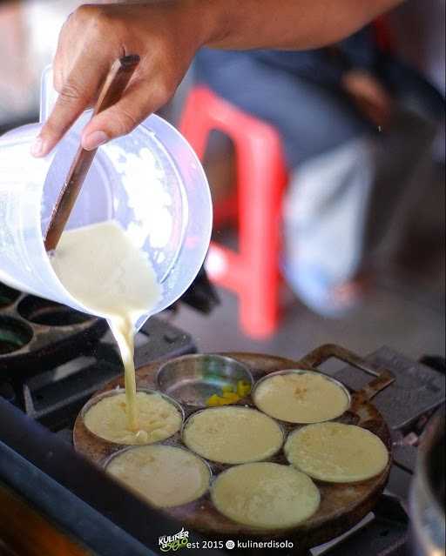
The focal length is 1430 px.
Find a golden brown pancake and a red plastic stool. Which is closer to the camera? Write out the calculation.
Golden brown pancake: at (265, 495), depth ≈ 118.9 cm
Red plastic stool: at (250, 203), depth ≈ 244.1 cm
Depths: 118.9 < 244.1
Closer to the camera: golden brown pancake
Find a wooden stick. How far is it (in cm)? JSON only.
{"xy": [88, 156], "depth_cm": 121.3}
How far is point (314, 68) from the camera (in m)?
2.403
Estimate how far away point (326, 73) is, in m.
2.427
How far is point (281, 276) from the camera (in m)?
2.587
